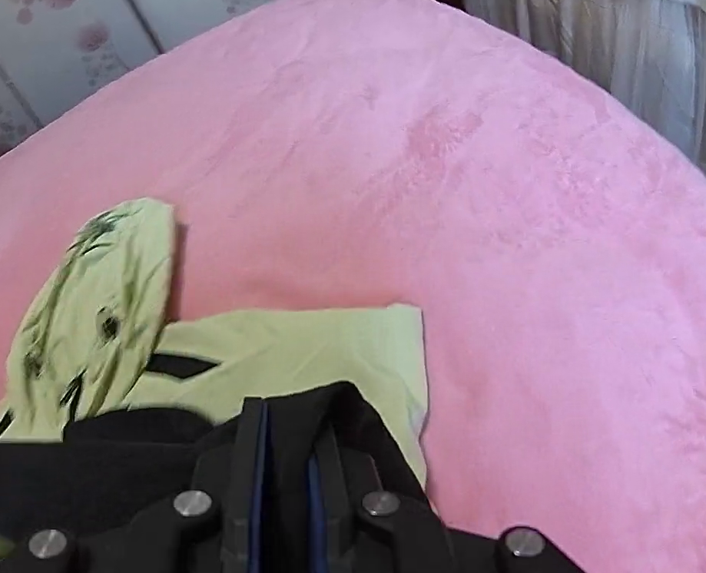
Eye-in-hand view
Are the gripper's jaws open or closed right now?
The jaws are nearly closed, with black fabric between them.
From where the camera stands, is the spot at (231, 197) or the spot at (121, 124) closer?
The spot at (231, 197) is the nearer one.
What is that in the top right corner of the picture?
a pale, sheer, gathered curtain
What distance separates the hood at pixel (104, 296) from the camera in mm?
Approximately 443 millimeters.
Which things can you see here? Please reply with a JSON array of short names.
["pink plush cover", "yellow-green and black garment", "black gripper", "sheer curtain", "floral-patterned panel"]
